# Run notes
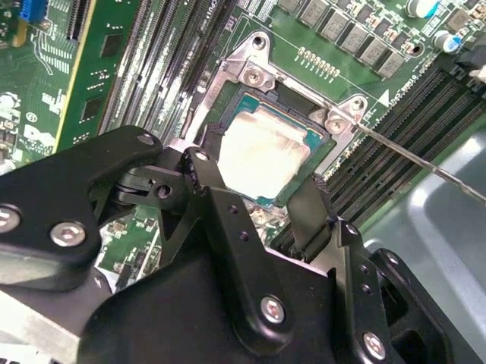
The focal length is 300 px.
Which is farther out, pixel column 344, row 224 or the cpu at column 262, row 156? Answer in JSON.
{"result": "cpu at column 262, row 156"}
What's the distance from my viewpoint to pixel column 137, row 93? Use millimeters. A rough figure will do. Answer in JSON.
{"result_mm": 142}
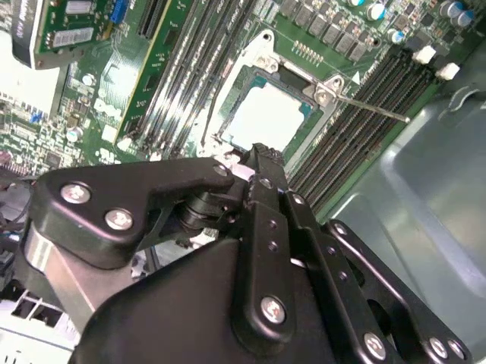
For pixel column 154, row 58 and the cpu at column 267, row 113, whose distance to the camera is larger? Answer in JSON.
{"result": "cpu at column 267, row 113"}
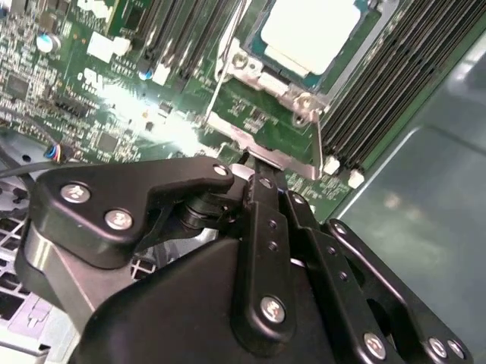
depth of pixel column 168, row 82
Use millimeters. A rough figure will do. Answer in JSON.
{"result_mm": 164}
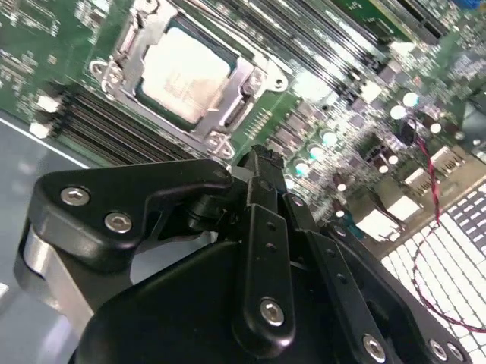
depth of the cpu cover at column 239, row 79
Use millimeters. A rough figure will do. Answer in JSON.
{"result_mm": 172}
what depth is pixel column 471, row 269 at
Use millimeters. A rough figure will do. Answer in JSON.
{"result_mm": 144}
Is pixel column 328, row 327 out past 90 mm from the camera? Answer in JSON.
{"result": false}
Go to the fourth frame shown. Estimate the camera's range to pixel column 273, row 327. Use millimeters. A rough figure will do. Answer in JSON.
{"result_mm": 60}
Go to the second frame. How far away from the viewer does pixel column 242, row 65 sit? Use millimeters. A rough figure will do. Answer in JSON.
{"result_mm": 198}
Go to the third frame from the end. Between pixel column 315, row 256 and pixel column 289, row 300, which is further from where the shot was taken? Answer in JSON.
{"result": "pixel column 315, row 256"}
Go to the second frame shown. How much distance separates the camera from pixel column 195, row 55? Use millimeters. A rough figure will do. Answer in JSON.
{"result_mm": 195}
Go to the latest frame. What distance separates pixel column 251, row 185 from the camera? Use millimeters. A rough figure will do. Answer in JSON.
{"result_mm": 116}
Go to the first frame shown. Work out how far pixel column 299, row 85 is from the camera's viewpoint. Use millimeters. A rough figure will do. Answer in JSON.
{"result_mm": 137}
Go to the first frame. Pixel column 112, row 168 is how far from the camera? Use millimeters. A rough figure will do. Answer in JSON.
{"result_mm": 82}
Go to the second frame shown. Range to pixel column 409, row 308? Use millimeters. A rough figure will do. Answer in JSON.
{"result_mm": 90}
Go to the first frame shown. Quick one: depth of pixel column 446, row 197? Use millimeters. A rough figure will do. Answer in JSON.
{"result_mm": 158}
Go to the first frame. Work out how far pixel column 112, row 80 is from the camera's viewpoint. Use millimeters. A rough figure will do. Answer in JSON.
{"result_mm": 134}
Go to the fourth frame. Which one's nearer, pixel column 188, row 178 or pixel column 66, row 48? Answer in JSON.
{"result": "pixel column 188, row 178"}
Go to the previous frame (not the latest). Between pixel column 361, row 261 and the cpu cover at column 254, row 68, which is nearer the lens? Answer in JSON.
{"result": "pixel column 361, row 261"}
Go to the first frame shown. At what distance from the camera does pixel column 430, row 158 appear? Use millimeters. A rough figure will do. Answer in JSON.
{"result_mm": 159}
